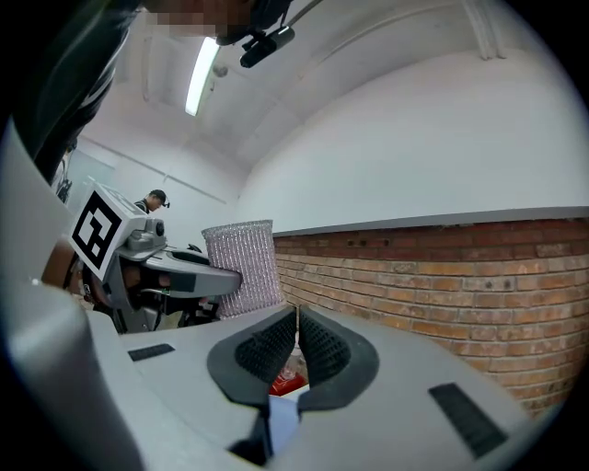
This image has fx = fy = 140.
front-most of the surface at (312, 244), the surface at (223, 149) = surface at (312, 244)
the surface at (377, 297) depth (from camera) (meters) = 0.6
the surface at (240, 117) z-depth (meters) = 1.7
far object the surface at (220, 143) vs the surface at (298, 159) = surface at (220, 143)
measured depth of the surface at (175, 278) (meters) = 0.1
